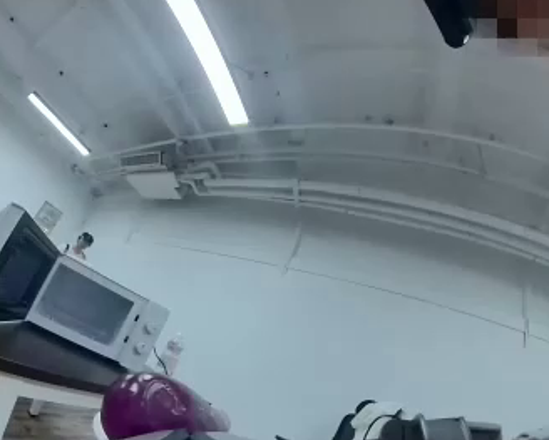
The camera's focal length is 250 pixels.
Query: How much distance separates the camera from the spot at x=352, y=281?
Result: 250.8 cm
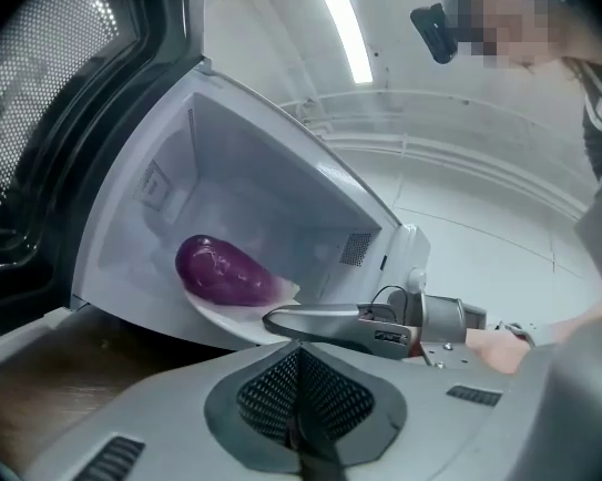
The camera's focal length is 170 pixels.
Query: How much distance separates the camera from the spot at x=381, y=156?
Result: 235.8 cm
